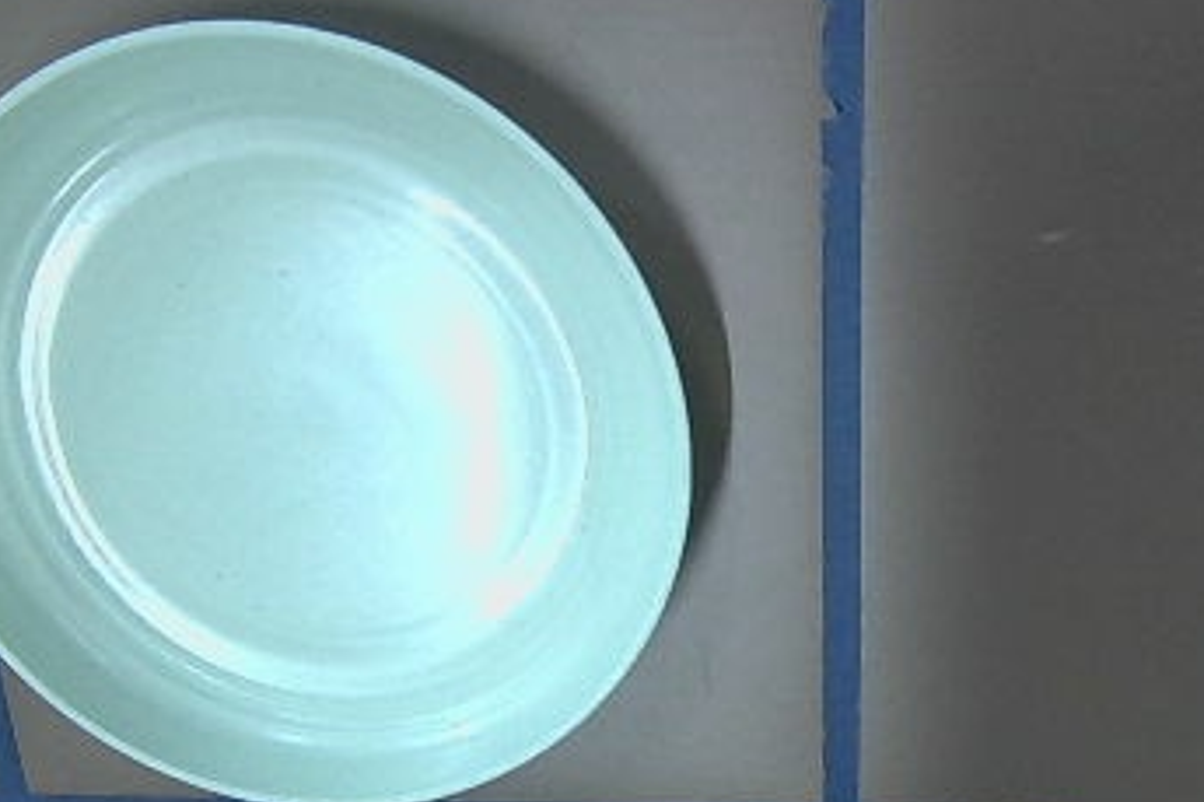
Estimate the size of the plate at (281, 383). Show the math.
Physical span ≈ 19.5 cm
Edges: (3, 97), (566, 731)
Span in pixels = √((566 − 3)² + (731 − 97)²) = 848 px
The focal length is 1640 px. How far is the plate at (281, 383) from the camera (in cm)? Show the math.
Distance = focal length × physical span / span in pixels = 1640 × 19.5 / 848 = 37.7 cm
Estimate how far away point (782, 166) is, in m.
0.386
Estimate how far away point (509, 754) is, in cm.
42.4
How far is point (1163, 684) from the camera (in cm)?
43.3
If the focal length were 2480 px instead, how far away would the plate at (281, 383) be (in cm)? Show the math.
Distance = focal length × physical span / span in pixels = 2480 × 19.5 / 848 = 57.0 cm
